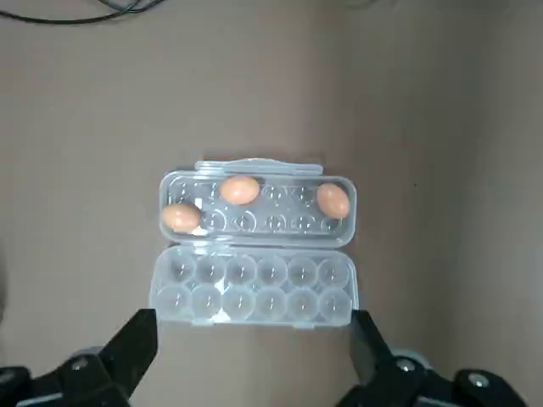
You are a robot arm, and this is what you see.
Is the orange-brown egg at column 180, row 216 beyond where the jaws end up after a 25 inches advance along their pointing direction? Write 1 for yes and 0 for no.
0
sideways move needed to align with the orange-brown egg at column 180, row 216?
5.3 inches to the left.
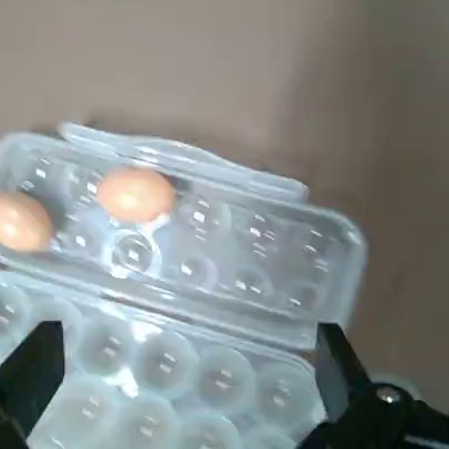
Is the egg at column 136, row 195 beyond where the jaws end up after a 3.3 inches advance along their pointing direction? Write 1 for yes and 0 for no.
1
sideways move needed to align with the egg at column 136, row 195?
2.1 inches to the left.
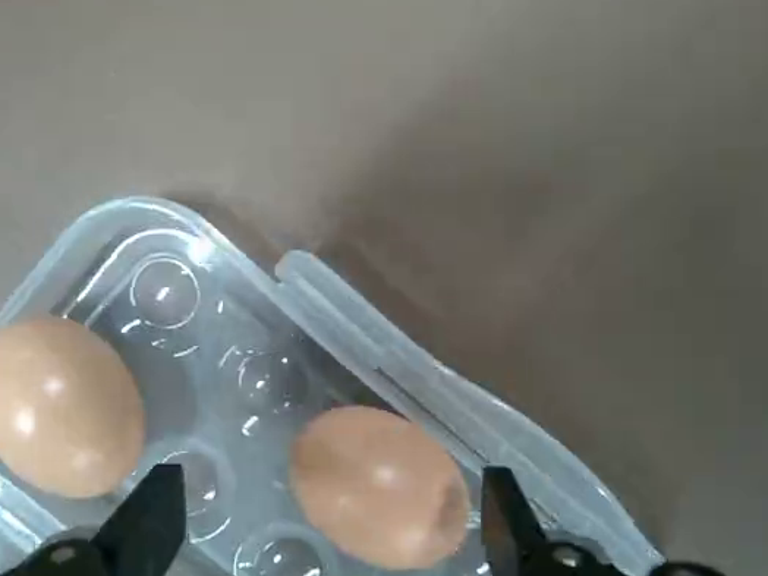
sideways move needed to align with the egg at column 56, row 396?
3.1 inches to the left.
